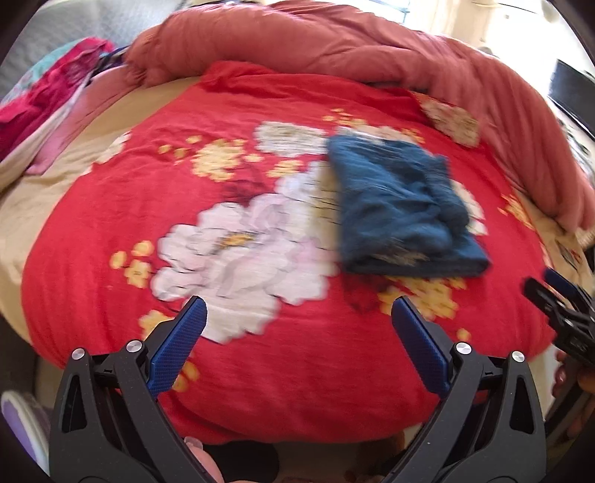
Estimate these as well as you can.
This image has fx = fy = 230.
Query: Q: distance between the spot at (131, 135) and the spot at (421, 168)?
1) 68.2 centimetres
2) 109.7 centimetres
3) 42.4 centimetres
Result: 3
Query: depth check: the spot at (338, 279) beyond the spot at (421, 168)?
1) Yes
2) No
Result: 2
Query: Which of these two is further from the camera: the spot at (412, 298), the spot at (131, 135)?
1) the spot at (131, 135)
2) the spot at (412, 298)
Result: 1
